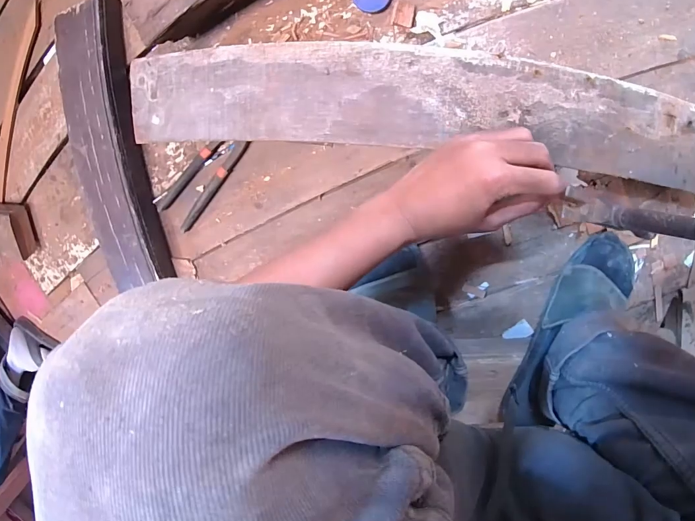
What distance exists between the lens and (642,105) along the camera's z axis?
0.965 feet

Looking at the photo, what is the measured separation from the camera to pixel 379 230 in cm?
29.7

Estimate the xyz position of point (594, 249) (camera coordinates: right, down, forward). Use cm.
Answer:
(29.3, -1.4, 42.0)

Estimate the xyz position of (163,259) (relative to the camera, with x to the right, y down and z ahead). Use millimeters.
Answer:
(-280, -2, 566)

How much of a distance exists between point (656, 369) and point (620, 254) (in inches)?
8.32

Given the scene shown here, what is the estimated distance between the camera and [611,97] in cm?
30.0

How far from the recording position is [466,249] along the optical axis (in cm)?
48.7

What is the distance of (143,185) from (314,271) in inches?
14.47

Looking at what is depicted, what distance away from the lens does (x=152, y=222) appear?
537mm

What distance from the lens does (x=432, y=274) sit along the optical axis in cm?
51.0

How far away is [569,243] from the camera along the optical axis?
1.478 ft

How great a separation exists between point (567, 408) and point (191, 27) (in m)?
0.583

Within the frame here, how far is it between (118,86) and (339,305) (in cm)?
48.4

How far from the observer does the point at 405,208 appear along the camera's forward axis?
299 millimetres

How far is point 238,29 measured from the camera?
0.395 metres

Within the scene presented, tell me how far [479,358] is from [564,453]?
0.752 feet

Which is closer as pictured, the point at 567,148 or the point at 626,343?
the point at 626,343

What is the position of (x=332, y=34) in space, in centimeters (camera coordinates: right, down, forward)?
(-2.4, -23.9, 38.1)

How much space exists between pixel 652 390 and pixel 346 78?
0.380 m
